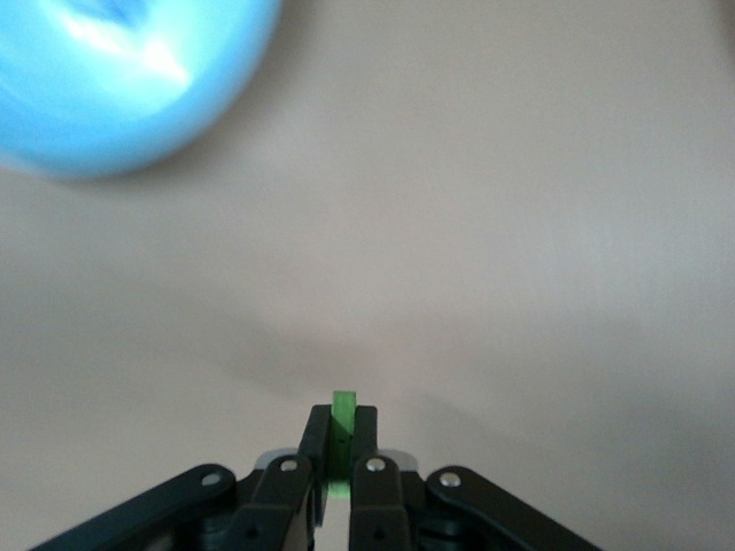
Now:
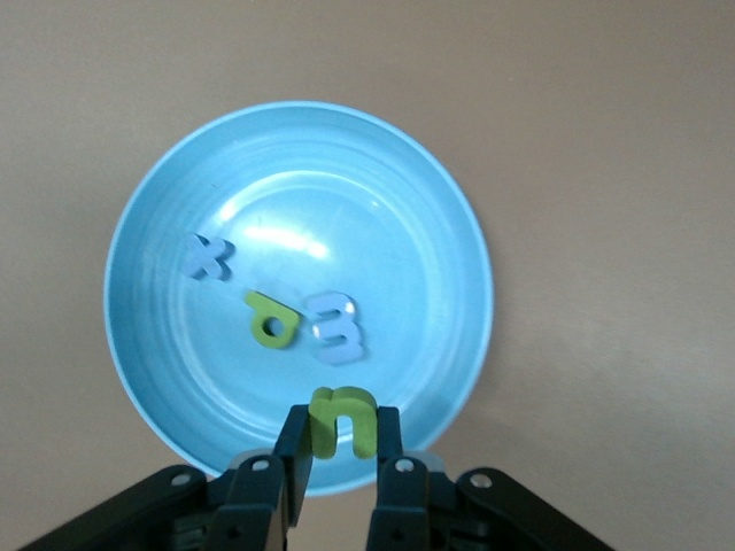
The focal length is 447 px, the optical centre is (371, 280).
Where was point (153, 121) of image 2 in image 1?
out of view
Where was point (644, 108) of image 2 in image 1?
out of view
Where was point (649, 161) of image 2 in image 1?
out of view
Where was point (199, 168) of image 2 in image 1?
out of view
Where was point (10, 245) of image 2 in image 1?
out of view
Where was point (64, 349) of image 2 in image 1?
out of view
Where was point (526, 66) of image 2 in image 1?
out of view
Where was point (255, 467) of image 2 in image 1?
on the gripper
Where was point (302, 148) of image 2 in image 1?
out of view
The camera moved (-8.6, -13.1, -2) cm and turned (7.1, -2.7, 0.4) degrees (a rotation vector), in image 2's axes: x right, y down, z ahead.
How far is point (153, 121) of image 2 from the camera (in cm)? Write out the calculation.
In image 1: out of view, so can't triangulate
Depth by eye ≈ 26.0 cm
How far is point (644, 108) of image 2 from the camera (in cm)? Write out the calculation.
In image 1: out of view, so can't triangulate
Depth by eye ≈ 23.6 cm
